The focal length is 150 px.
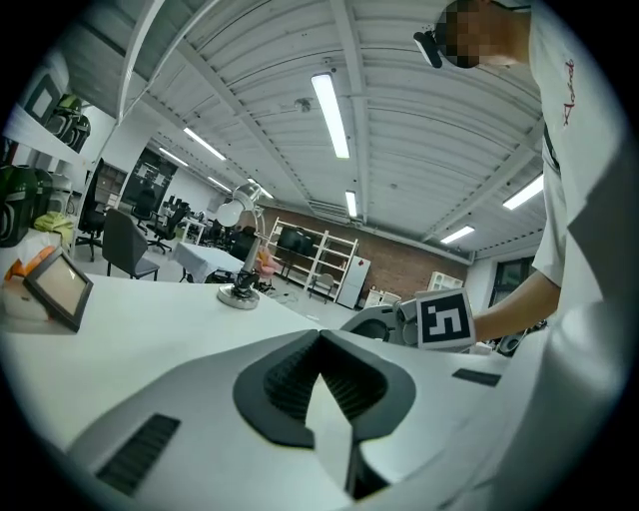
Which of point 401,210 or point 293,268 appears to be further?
point 293,268

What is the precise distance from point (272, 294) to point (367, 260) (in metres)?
2.79

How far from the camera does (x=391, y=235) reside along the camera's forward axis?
13.920 ft

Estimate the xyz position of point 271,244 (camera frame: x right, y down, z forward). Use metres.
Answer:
(-1.623, -0.295, 5.052)

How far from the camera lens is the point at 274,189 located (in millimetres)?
4832

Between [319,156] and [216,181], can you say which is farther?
[216,181]

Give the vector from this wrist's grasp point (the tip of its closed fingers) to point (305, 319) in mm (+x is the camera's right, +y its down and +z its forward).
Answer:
(-59, 211, 450)

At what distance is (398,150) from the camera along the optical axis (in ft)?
5.87

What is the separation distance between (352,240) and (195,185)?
5.56 metres

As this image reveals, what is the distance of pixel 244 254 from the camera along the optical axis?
2.43 metres

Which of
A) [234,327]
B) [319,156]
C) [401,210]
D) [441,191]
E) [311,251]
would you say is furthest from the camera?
[311,251]

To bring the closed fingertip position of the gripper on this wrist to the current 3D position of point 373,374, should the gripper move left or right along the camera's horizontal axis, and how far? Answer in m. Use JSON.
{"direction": "right", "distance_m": 0.018}

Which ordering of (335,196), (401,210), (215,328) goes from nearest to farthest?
(215,328)
(401,210)
(335,196)

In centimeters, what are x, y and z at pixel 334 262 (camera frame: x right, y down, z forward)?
(50.9, 31.7, 453.0)

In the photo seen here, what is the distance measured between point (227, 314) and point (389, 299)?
4077mm

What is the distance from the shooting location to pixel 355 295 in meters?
4.16

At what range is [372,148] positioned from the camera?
197.1 cm

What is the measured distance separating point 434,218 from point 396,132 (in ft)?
7.89

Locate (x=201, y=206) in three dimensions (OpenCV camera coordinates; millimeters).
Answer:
(-4002, -1595, 4280)

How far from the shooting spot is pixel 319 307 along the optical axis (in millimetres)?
3268

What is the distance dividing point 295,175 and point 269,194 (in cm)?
158.3

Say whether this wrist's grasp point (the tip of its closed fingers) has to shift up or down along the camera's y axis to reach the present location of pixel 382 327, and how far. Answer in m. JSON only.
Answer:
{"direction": "down", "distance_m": 0.056}

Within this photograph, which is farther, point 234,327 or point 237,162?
point 237,162

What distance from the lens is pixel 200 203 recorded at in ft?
13.88

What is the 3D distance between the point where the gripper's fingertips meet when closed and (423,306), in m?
0.12

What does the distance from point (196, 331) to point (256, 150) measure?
3.87 meters

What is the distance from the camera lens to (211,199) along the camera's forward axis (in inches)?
175.89
